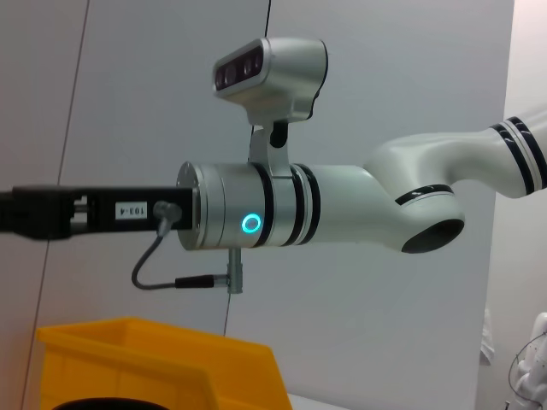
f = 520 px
1. What's the 3D distance the spot at (74,14) to the yellow trash can located at (154,364)? Tell me briefly.
My estimate is 36.6 cm.
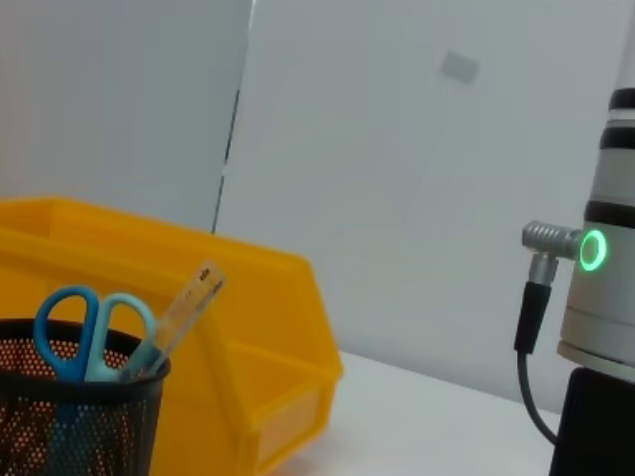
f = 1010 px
2. What's the 3D distance the spot at (171,0) to the ruler located at (189,307)? Tell me briefly.
My estimate is 46.6 cm.
